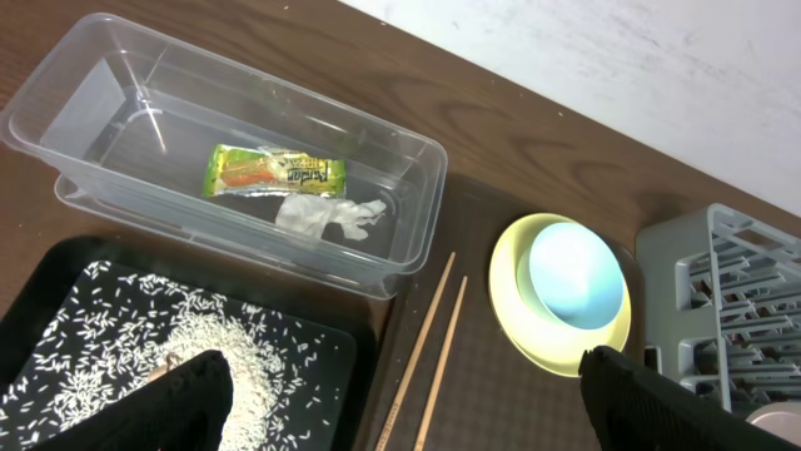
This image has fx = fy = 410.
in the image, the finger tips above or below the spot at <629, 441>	above
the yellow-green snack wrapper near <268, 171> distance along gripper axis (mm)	320
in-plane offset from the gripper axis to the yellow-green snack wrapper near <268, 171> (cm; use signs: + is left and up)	(+14, -6)
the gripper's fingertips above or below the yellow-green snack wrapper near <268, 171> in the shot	below
